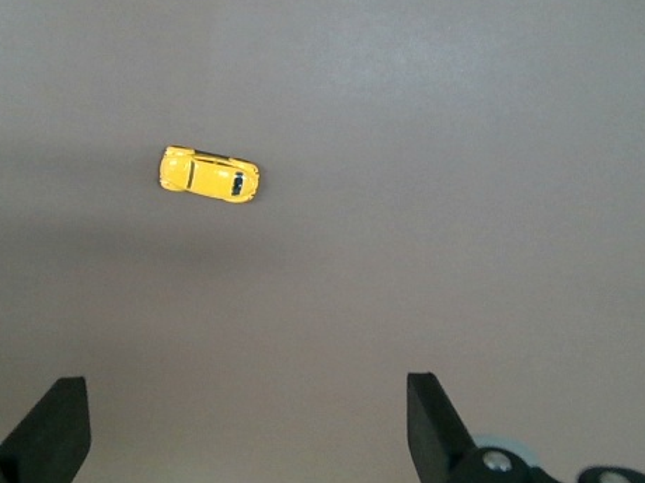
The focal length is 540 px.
Question: For alignment with the yellow beetle car, what lateral step should the arm take? Reply in plain English.
Answer: Close to 6.4 cm left.

Question: What is the depth gap between the gripper fingertips and the yellow beetle car, along the approach direction only? Reply in plain English.
Answer: 39.9 cm from the fingertips.

Question: The yellow beetle car: does the gripper go up or down in its camera picture to point straight at it? Reply in plain English.
Answer: The answer is up.

